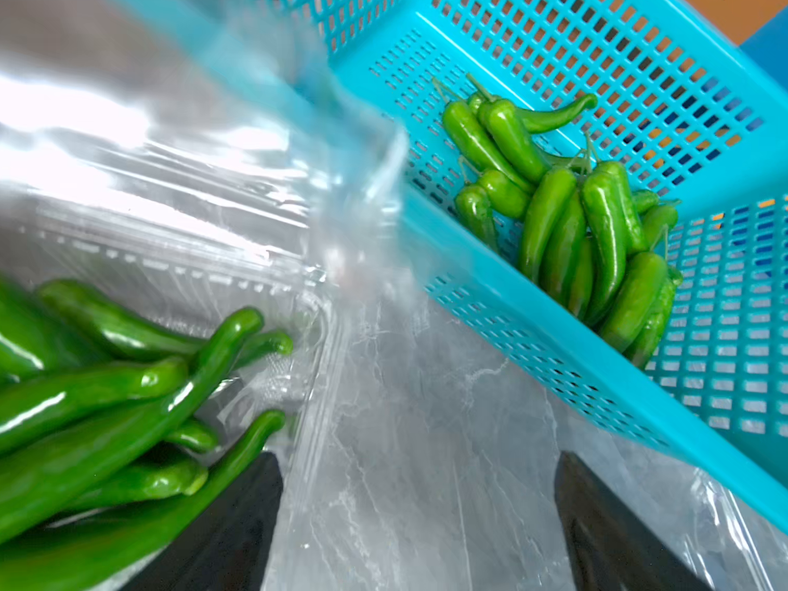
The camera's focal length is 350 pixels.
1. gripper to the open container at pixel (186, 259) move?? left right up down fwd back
Left by 0.122 meters, up by 0.011 meters, forward by 0.104 meters.
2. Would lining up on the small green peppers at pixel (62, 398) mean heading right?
Nope.
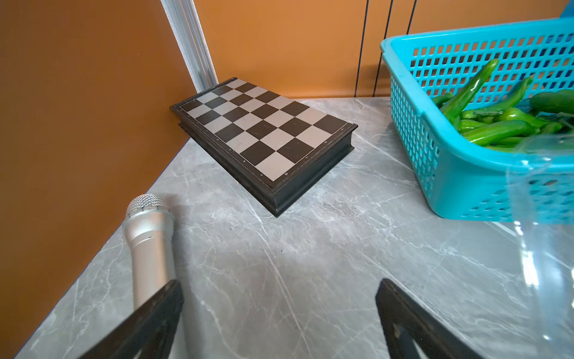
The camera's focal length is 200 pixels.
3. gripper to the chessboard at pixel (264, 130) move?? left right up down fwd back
Left by 0.025 meters, up by 0.012 meters, forward by 0.227 meters.
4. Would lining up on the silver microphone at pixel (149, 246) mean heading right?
Nope.
